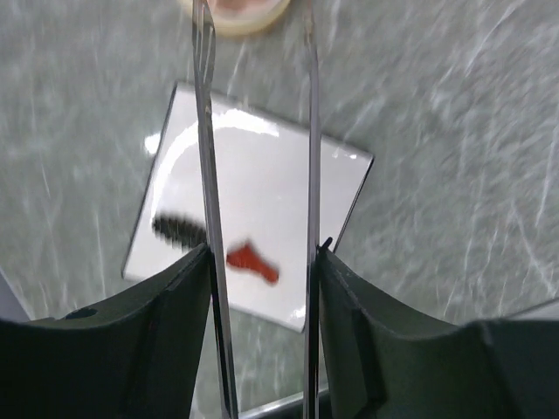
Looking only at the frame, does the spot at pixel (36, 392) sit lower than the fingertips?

Yes.

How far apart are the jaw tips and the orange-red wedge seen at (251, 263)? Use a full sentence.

Right now, the orange-red wedge seen at (251, 263) is 234 mm from the gripper tips.

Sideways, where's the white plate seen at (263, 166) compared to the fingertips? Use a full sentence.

The off-center distance of the white plate seen at (263, 166) from the gripper centerline is 13 mm left.

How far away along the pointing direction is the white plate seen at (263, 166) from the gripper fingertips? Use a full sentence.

Looking down the gripper's axis, the fingertips are behind the white plate seen at (263, 166) by 188 mm.

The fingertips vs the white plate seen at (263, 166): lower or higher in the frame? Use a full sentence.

The fingertips are lower in the frame.

